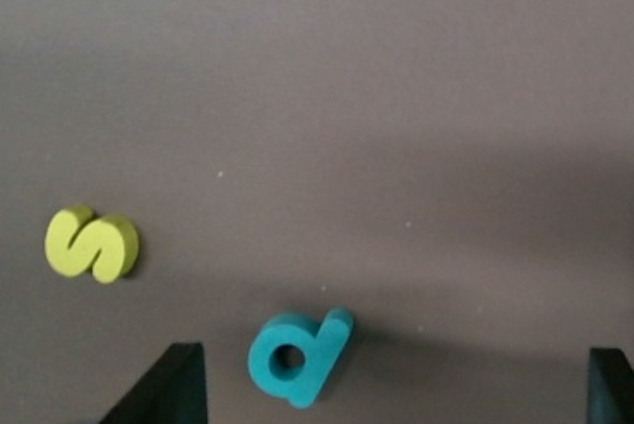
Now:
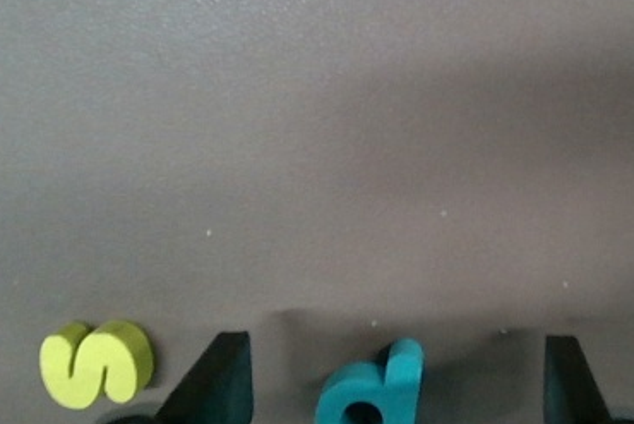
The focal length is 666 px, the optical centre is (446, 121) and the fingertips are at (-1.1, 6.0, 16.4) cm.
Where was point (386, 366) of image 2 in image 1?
[321, 324]
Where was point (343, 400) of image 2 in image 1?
[278, 340]
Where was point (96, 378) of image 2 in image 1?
[90, 256]
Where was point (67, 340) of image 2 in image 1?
[76, 219]
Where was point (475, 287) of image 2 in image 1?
[411, 286]
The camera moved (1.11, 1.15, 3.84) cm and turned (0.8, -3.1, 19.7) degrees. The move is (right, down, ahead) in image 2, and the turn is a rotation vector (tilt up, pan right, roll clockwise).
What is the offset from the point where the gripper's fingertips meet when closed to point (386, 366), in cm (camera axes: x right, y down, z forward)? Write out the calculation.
In image 1: (321, 324)
Lens distortion: small
Corrected for the turn = (321, 324) rotated by (-0.8, 3.1, -19.7) degrees = (434, 357)
Parallax in x = 434 − 386 = 48 px
Pixels from centre = 434 − 446 = -12 px
Depth = (focal length × move right − pixels from centre × move ahead) / parallax = (666 × 1.11 − (-12) × 3.84) / 48 = (739.26 − (-46.08)) / 48 = 785.34 / 48 = 16.4 cm
Right of the camera = (x − centre x) × depth / focal length = (386 − 446) × 16.4 / 666 = -1.5 cm
Down from the camera = (y − centre y) × depth / focal length = (366 − 121) × 16.4 / 666 = 6.0 cm
Offset = (right, down, depth) − fingertips = (-1.5, 6.0, 16.4) − (-1.1, 6.0, 16.4) = (-0.4, 0.0, 0.0) cm
If I closed now, would that point be between the fingertips? yes
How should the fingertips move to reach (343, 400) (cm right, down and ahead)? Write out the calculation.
In image 1: (278, 340)
Lens distortion: small
Corrected for the turn = (278, 340) rotated by (-0.8, 3.1, -19.7) degrees = (399, 386)
Parallax in x = 399 − 343 = 56 px
Pixels from centre = 399 − 446 = -47 px
Depth = (focal length × move right − pixels from centre × move ahead) / parallax = (666 × 1.11 − (-47) × 3.84) / 56 = (739.26 − (-180.48)) / 56 = 919.74 / 56 = 16.4 cm
Right of the camera = (x − centre x) × depth / focal length = (343 − 446) × 16.4 / 666 = -2.5 cm
Down from the camera = (y − centre y) × depth / focal length = (400 − 121) × 16.4 / 666 = 6.9 cm
Offset = (right, down, depth) − fingertips = (-2.5, 6.9, 16.4) − (-1.1, 6.0, 16.4) = (-1.4, 0.9, 0.0) cm
If I closed now, would that point be between the fingertips? yes
